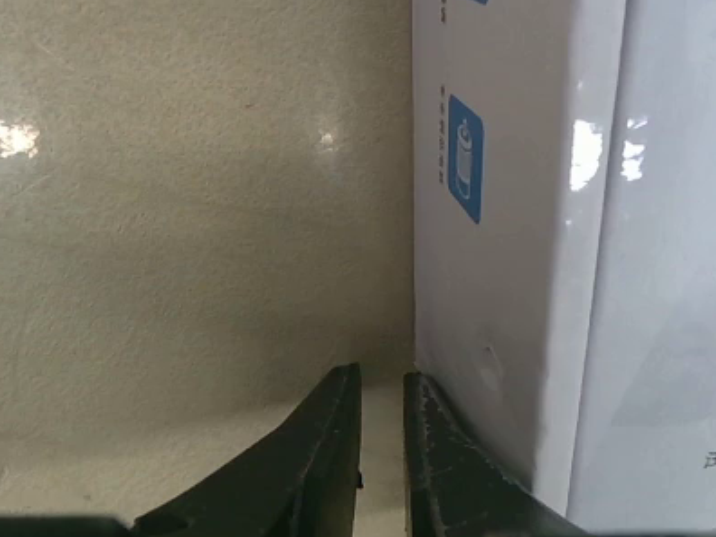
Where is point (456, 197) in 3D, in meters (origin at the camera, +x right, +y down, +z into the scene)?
(0.016, -0.012, 0.115)

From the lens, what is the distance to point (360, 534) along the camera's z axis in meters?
0.177

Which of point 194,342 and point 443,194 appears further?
point 194,342

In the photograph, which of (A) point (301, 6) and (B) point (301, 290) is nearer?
(A) point (301, 6)

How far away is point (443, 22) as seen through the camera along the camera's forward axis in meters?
0.107

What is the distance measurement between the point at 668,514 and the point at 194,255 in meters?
0.095

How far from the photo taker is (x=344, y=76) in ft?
0.405

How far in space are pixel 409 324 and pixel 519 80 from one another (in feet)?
0.241

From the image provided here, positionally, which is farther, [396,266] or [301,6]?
[396,266]

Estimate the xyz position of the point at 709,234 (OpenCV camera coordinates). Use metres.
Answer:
(0.047, -0.005, 0.090)

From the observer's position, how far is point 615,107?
0.257 feet

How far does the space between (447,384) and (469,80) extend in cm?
5.9

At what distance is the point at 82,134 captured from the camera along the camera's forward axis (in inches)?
4.67

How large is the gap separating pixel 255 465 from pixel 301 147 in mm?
58

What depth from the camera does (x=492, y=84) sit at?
9.5 centimetres

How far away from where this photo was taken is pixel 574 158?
81mm

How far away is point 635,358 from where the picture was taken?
0.097m

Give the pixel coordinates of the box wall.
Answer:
(518,152)
